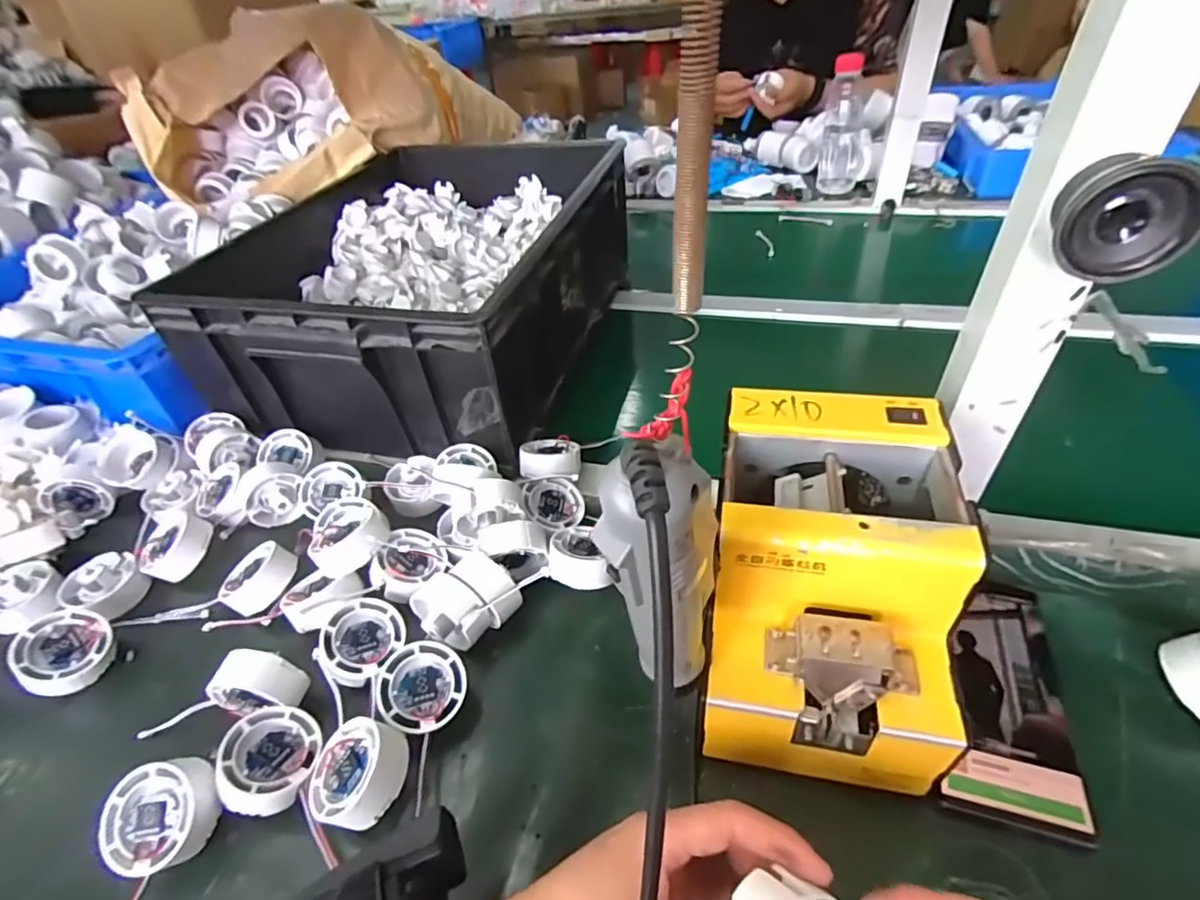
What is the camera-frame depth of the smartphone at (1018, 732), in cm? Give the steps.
Edge pixels: (987, 584), (1055, 839)
True size across the view ≈ 16.2 cm
Size in the image = √((1055 - 987)² + (839 - 584)²) = 264 px
Focal length ≈ 590 px
Distance from the camera = focal length × true size / size in the image = 590 × 16.2 / 264 = 36.2 cm
